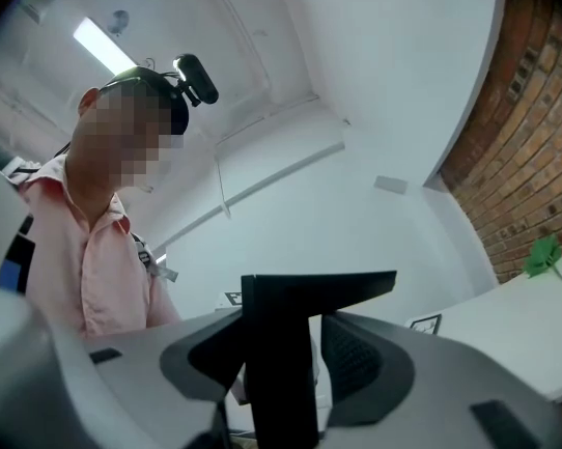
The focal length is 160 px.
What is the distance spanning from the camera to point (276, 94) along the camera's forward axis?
1.583 metres

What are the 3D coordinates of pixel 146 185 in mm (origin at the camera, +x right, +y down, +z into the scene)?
(-2291, -690, 2164)

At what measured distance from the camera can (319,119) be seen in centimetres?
144.7

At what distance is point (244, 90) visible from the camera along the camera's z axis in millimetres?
1513

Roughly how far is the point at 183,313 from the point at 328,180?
1.811 metres

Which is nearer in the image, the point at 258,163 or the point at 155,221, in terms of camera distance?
the point at 258,163

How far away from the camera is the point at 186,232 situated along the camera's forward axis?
5.233ft

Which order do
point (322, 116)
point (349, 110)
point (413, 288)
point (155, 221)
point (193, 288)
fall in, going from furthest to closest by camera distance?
point (155, 221), point (322, 116), point (193, 288), point (349, 110), point (413, 288)

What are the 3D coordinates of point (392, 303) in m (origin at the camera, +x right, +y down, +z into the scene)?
(0.672, 0.471, 0.754)

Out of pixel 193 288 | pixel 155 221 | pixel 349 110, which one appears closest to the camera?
pixel 349 110

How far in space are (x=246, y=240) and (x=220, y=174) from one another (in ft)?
2.861

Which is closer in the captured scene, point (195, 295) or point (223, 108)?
point (195, 295)

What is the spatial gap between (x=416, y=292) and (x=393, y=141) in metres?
1.001

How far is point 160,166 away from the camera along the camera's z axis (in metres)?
2.002

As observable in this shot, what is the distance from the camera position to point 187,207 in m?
1.675

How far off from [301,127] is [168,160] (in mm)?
1939

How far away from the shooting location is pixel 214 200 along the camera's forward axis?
1.534 metres

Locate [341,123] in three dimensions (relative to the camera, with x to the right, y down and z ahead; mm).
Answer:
(589, -991, 1330)

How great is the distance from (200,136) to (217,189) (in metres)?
0.908

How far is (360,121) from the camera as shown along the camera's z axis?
1.111 meters

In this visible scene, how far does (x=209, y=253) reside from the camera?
1369 millimetres

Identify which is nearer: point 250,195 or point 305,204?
point 305,204

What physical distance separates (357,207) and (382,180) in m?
0.265
